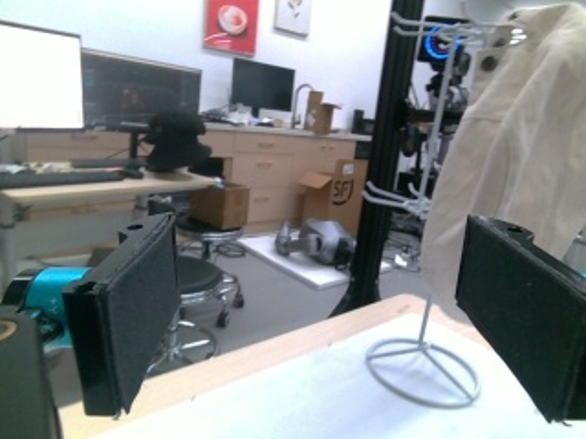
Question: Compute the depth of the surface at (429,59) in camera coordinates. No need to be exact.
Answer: 1.2 m

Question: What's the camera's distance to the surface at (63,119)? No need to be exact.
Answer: 1.5 m

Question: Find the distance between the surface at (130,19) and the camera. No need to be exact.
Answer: 2.8 m

